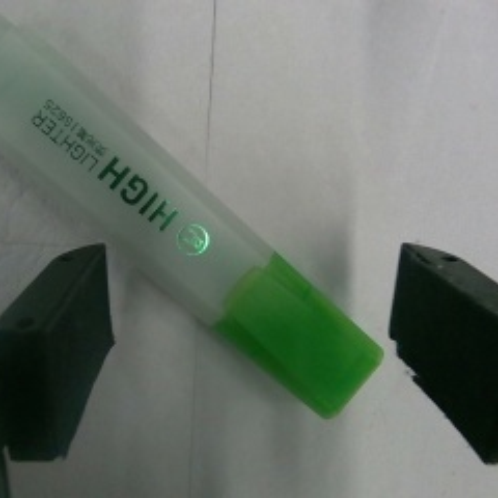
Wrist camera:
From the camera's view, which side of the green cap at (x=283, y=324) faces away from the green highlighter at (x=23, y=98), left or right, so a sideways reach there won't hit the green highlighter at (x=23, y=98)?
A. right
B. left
A. right
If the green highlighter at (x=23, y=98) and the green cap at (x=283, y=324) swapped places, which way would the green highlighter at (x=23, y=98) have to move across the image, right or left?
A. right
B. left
A. right
